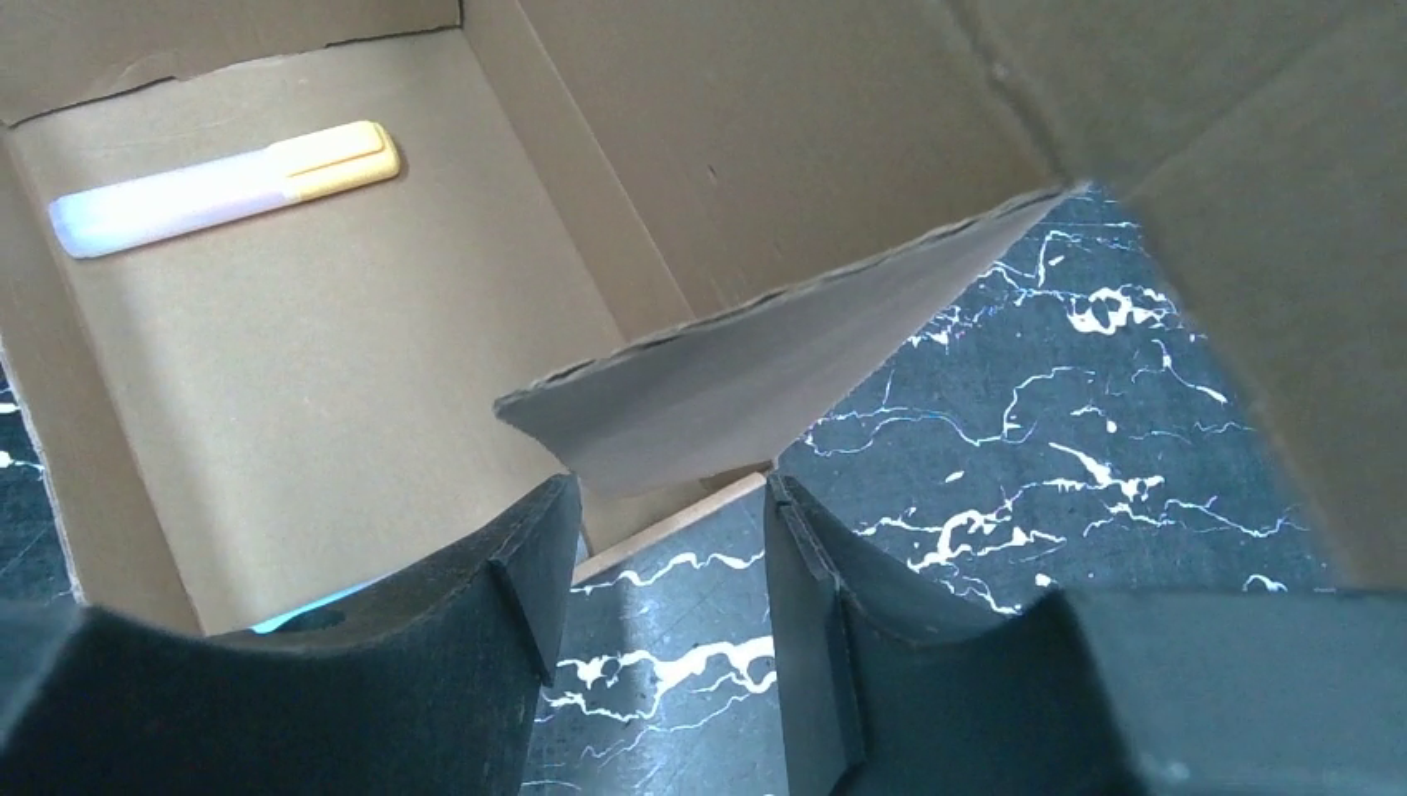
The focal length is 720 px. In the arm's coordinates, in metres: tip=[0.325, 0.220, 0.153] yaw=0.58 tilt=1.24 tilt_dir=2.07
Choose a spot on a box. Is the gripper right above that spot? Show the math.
Box: at (241, 360)
Where the gripper would land: (589, 572)
Error right in the image ~ -0.132 m
Error up in the image ~ 0.074 m
Image right, in the arm's axes = (cos(yaw), sin(yaw)) = (cos(0.58), sin(0.58)) = (0.836, 0.548)
Image up, in the arm's axes = (-sin(yaw), cos(yaw)) = (-0.548, 0.836)
Move = error right * image right + error up * image up = -0.132 * (0.836, 0.548) + 0.074 * (-0.548, 0.836) = (-0.151, -0.010) m
New position = tip + move = (0.325, 0.220) + (-0.151, -0.010) = (0.174, 0.210) m
Length of the move = sqrt((-0.151)**2 + (-0.010)**2) = 0.151 m
Lined up (within 0.02 m)? 0.151 >= 0.02, so no
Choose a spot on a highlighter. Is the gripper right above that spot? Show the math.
Highlighter: at (130, 214)
Where the gripper would land: (589, 572)
Error right in the image ~ -0.175 m
Error up in the image ~ 0.122 m
Image right, in the arm's axes = (cos(yaw), sin(yaw)) = (cos(0.58), sin(0.58)) = (0.836, 0.548)
Image up, in the arm's axes = (-sin(yaw), cos(yaw)) = (-0.548, 0.836)
Move = error right * image right + error up * image up = -0.175 * (0.836, 0.548) + 0.122 * (-0.548, 0.836) = (-0.213, 0.006) m
New position = tip + move = (0.325, 0.220) + (-0.213, 0.006) = (0.112, 0.226) m
Length of the move = sqrt((-0.213)**2 + 0.006**2) = 0.213 m
Lined up (within 0.02 m)? 0.213 >= 0.02, so no
